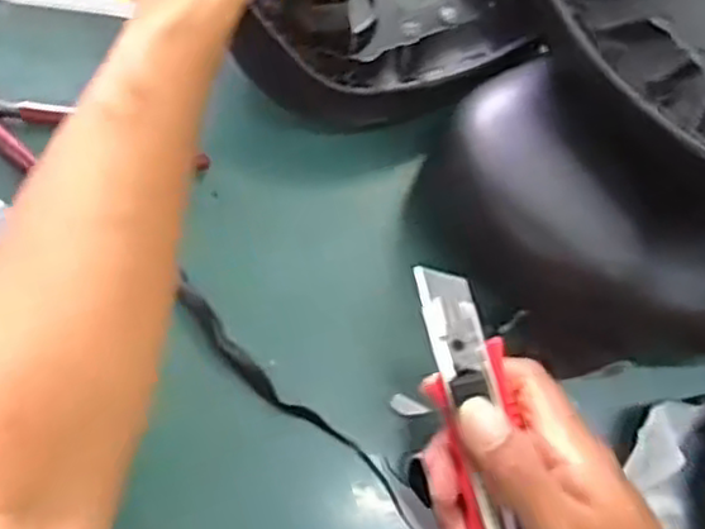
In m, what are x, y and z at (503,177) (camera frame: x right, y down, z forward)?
(0.062, -0.038, 0.384)

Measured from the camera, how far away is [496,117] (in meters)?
0.396

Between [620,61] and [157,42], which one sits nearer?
[157,42]

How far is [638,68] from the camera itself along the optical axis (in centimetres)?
35.6

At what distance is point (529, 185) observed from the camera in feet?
1.245

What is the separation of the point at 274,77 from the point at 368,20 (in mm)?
54

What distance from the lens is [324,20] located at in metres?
0.387

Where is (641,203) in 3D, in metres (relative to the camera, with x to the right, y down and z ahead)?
(0.119, -0.027, 0.386)

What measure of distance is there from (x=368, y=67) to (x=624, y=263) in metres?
0.143

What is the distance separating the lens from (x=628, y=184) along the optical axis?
0.386m

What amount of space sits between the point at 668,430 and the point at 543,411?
3.41 inches

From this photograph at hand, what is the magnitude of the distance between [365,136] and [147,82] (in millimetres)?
160

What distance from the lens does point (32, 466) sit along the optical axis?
233 mm

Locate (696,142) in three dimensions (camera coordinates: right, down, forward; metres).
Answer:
(0.126, -0.046, 0.344)

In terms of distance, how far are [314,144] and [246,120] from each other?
37mm

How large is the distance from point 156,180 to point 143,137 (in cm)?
1.6

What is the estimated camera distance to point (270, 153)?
428 mm

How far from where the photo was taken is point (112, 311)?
0.264 m

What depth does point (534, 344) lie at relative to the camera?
406 millimetres
